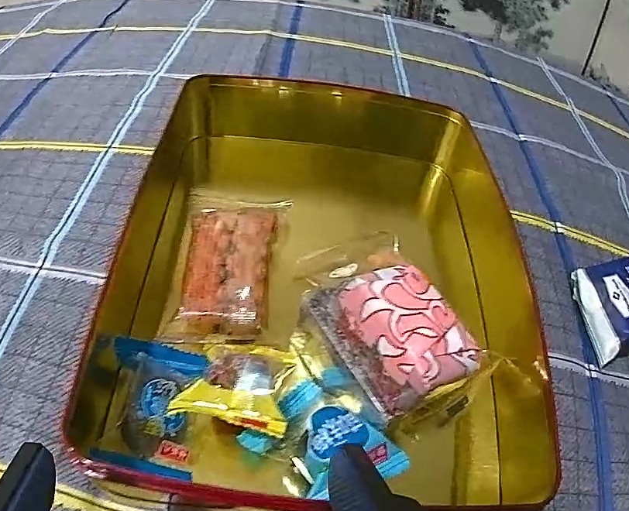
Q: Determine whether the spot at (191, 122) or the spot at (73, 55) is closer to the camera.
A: The spot at (191, 122).
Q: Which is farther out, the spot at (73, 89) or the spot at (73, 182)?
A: The spot at (73, 89).
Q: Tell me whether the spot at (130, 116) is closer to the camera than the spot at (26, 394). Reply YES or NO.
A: NO.
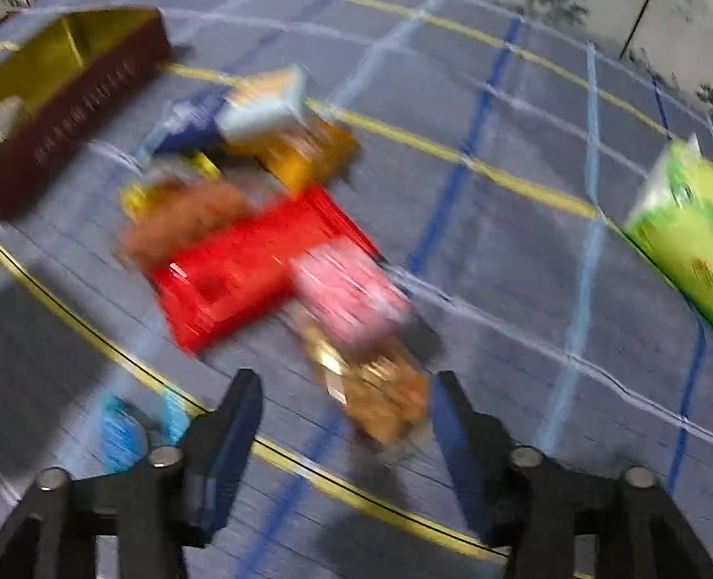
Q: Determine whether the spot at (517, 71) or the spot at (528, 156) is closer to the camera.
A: The spot at (528, 156).
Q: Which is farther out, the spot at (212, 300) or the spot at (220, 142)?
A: The spot at (220, 142).
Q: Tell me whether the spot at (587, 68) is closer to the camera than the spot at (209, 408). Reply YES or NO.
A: NO.
